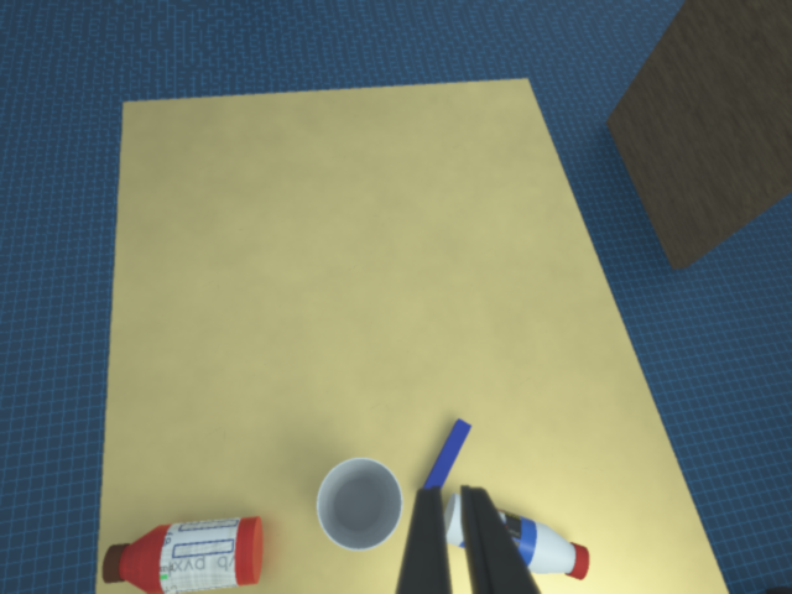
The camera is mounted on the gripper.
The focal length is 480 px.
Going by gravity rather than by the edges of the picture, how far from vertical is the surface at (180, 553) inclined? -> 82 degrees
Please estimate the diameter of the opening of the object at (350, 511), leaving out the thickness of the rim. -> 6.9 centimetres
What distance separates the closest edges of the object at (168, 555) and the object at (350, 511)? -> 6.1 centimetres
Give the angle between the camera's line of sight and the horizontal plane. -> 65 degrees
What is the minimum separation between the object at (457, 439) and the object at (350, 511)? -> 3.4 centimetres
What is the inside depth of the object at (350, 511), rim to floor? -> 8.4 centimetres
